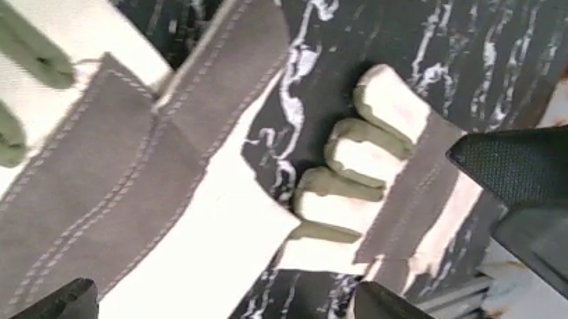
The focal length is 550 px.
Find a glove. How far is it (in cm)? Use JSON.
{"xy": [385, 205], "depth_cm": 39.7}
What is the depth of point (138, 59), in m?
0.22
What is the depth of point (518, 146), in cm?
22.7
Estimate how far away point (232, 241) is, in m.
0.31
